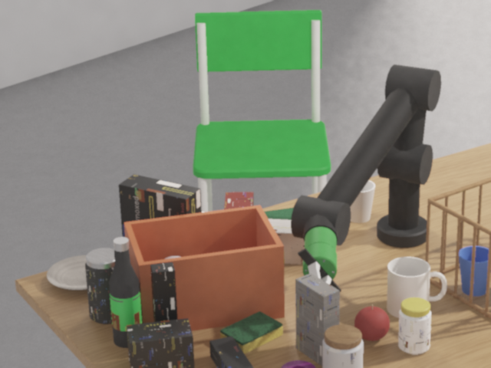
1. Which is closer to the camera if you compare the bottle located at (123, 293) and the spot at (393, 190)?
The closer one is the bottle located at (123, 293).
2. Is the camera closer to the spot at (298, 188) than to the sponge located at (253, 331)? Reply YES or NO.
NO
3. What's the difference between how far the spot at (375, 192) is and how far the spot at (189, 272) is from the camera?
0.64 m, approximately.
